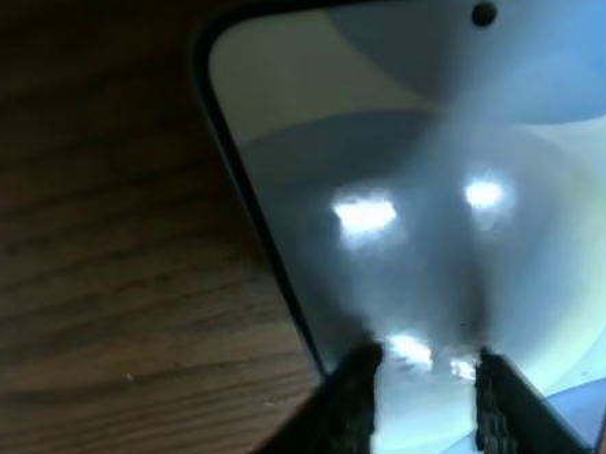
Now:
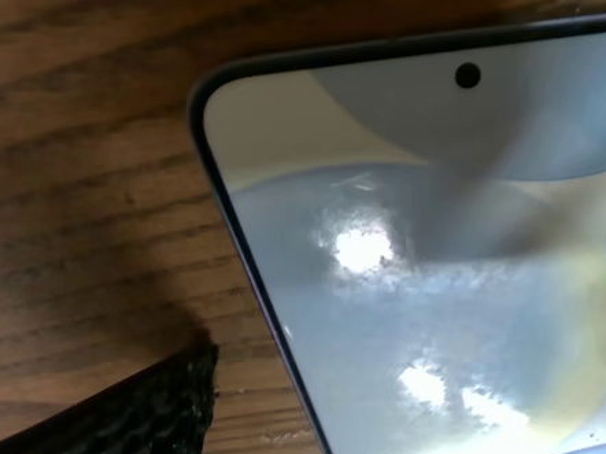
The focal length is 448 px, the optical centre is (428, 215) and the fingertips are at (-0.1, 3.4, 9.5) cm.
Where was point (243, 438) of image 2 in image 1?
[248, 405]
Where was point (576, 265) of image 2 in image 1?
[580, 208]
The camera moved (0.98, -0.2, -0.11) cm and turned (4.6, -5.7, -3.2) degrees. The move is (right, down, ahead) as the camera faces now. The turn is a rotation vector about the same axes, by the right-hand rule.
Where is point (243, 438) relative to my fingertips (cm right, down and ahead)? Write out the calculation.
Same point in image 1: (248, 405)
Lens distortion: small
Corrected for the turn = (248, 405) rotated by (-4.6, 5.7, 3.2) degrees = (281, 432)
Parallax in x = 281 - 243 = 38 px
Pixels from centre = 281 - 428 = -147 px
Depth = (focal length × move right - pixels from centre × move ahead) / parallax = (448 × 0.98 - (-147) × (-0.11)) / 38 = (439.04 - 16.17) / 38 = 422.87 / 38 = 11.1 cm
Right of the camera = (x - centre x) × depth / focal length = (243 - 428) × 11.1 / 448 = -4.6 cm
Down from the camera = (y - centre y) × depth / focal length = (438 - 215) × 11.1 / 448 = 5.5 cm
From the fingertips = (right, down, depth) - fingertips = (-4.6, 5.5, 11.1) - (-0.1, 3.4, 9.5) = (-4.5, 2.1, 1.6) cm
Between the fingers? no
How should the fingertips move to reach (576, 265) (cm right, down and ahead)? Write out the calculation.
Same point in image 1: (580, 208)
Lens distortion: small
Corrected for the turn = (580, 208) rotated by (-4.6, 5.7, 3.2) degrees = (631, 255)
Parallax in x = 631 - 576 = 55 px
Pixels from centre = 631 - 428 = 203 px
Depth = (focal length × move right - pixels from centre × move ahead) / parallax = (448 × 0.98 - 203 × (-0.11)) / 55 = (439.04 - (-22.33)) / 55 = 461.37 / 55 = 8.4 cm
Right of the camera = (x - centre x) × depth / focal length = (576 - 428) × 8.4 / 448 = 2.8 cm
Down from the camera = (y - centre y) × depth / focal length = (265 - 215) × 8.4 / 448 = 0.9 cm
From the fingertips = (right, down, depth) - fingertips = (2.8, 0.9, 8.4) - (-0.1, 3.4, 9.5) = (2.9, -2.5, -1.1) cm
Between the fingers? no
